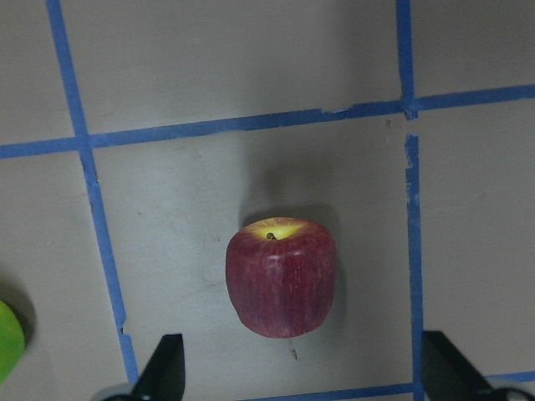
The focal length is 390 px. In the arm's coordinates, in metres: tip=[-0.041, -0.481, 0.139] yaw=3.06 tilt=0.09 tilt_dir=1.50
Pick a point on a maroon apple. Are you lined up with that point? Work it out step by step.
Maroon apple: at (281, 267)
Spot straight below the gripper: (291, 273)
Gap right in the picture ~ -0.006 m
Gap up in the picture ~ 0.003 m
Picture right, in the arm's axes = (cos(yaw), sin(yaw)) = (cos(3.06), sin(3.06)) = (-0.997, 0.082)
Picture up, in the arm's axes = (-sin(yaw), cos(yaw)) = (-0.082, -0.997)
Move = gap right * picture right + gap up * picture up = -0.006 * (-0.997, 0.082) + 0.003 * (-0.082, -0.997) = (0.006, -0.003) m
Goal = tip + move = (-0.041, -0.481) + (0.006, -0.003) = (-0.035, -0.484) m
Distance to move = sqrt(0.006**2 + (-0.003)**2) = 0.007 m
Lined up (within 0.02 m)? 0.007 < 0.02, so yes
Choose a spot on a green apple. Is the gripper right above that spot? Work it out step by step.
Green apple: at (12, 336)
Spot straight below the gripper: (291, 273)
Gap right in the picture ~ -0.212 m
Gap up in the picture ~ -0.068 m
Picture right, in the arm's axes = (cos(yaw), sin(yaw)) = (cos(3.06), sin(3.06)) = (-0.997, 0.082)
Picture up, in the arm's axes = (-sin(yaw), cos(yaw)) = (-0.082, -0.997)
Move = gap right * picture right + gap up * picture up = -0.212 * (-0.997, 0.082) + (-0.068) * (-0.082, -0.997) = (0.217, 0.050) m
Goal = tip + move = (-0.041, -0.481) + (0.217, 0.050) = (0.176, -0.431) m
Distance to move = sqrt(0.217**2 + 0.050**2) = 0.223 m
Lined up (within 0.02 m)? 0.223 >= 0.02, so no
